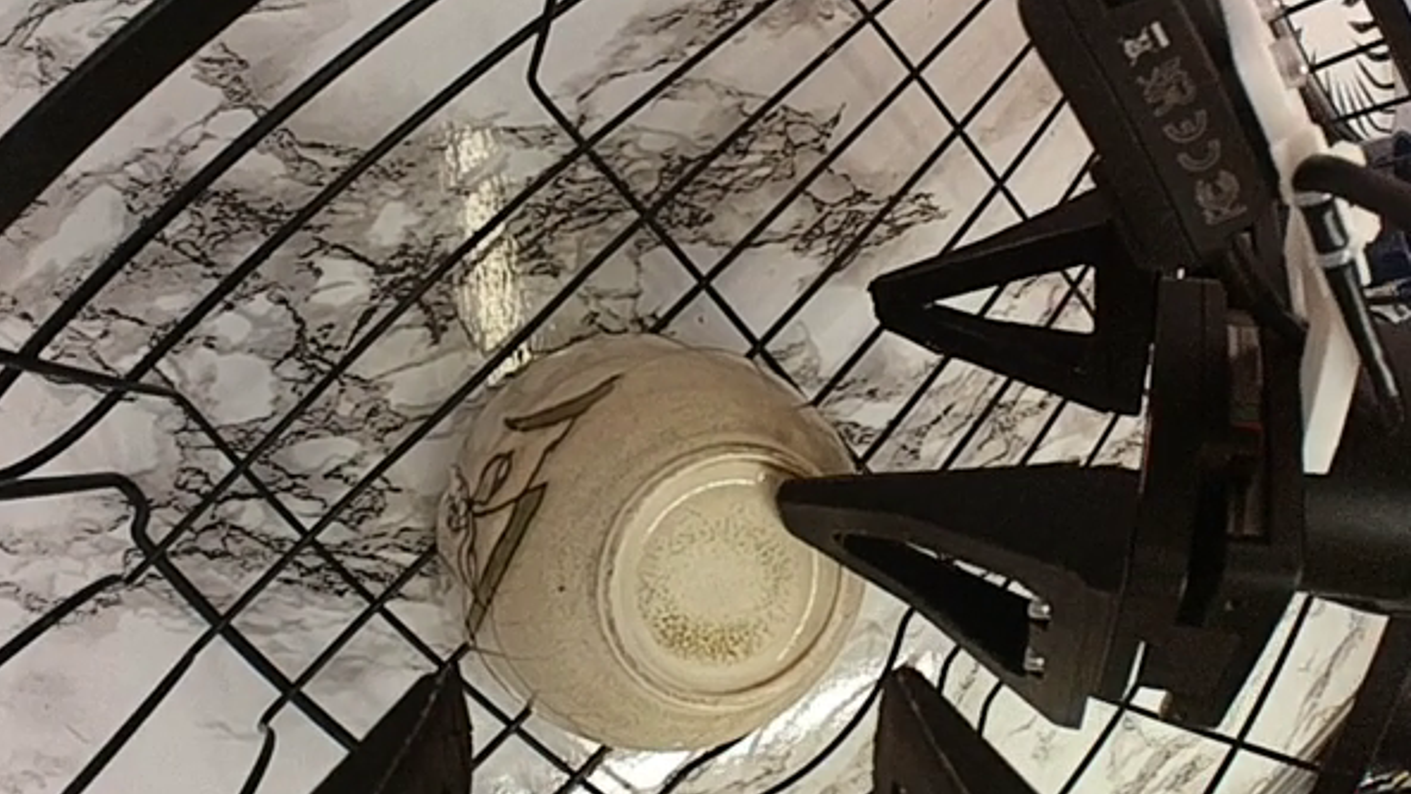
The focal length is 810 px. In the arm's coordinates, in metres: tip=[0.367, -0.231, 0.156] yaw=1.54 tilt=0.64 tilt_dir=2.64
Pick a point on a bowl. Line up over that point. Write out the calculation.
Bowl: pixel (644, 602)
Going straight down, the gripper lands at: (567, 598)
Error right in the image ≈ 0.016 m
Error up in the image ≈ -0.001 m
Image right, in the arm's axes = (cos(yaw), sin(yaw)) = (cos(1.54), sin(1.54)) = (0.031, 1.000)
Image up, in the arm's axes = (-sin(yaw), cos(yaw)) = (-1.000, 0.031)
Move = error right · image right + error up · image up = 0.016 · (0.031, 1.000) + (-0.001) · (-1.000, 0.031) = (0.001, 0.016) m
Target = tip + move = (0.367, -0.231) + (0.001, 0.016) = (0.368, -0.215) m
Length of the move = √(0.001² + 0.016²) = 0.016 m
Lined up to begin with (within 0.02 m)? 0.016 < 0.02, so yes
